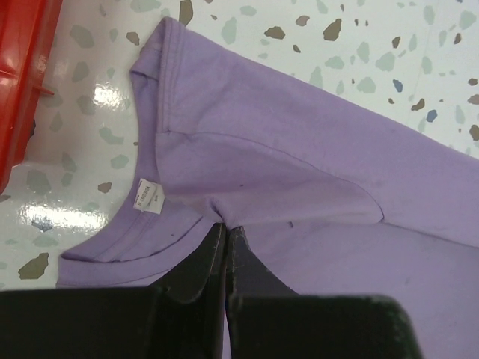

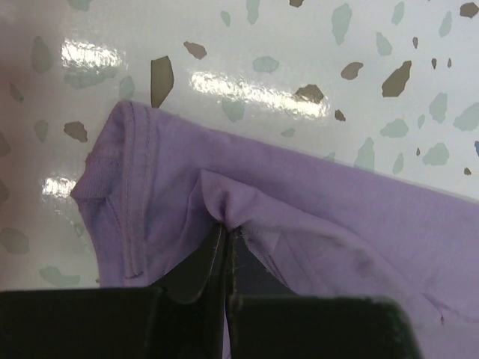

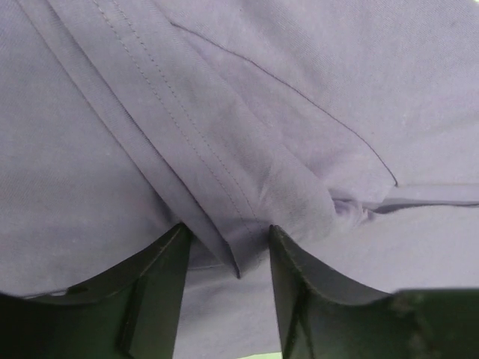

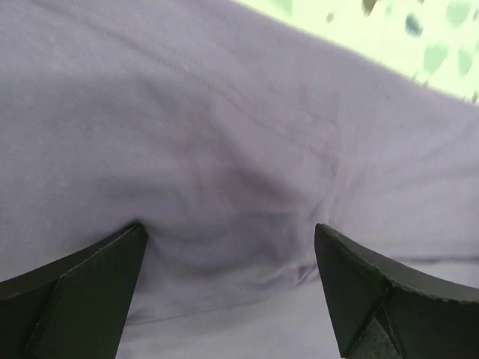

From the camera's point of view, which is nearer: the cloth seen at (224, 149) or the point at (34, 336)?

point at (34, 336)

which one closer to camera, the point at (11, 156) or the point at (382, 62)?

point at (11, 156)

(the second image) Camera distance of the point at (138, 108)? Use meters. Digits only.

0.132

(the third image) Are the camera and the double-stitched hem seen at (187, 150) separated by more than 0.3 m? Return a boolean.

false

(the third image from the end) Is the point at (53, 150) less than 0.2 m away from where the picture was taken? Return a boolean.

true

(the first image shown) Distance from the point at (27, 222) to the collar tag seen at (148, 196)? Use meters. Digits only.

0.091

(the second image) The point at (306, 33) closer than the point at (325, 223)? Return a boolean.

true

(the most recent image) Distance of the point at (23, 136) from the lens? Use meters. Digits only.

0.127

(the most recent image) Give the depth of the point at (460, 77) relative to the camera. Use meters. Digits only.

0.203

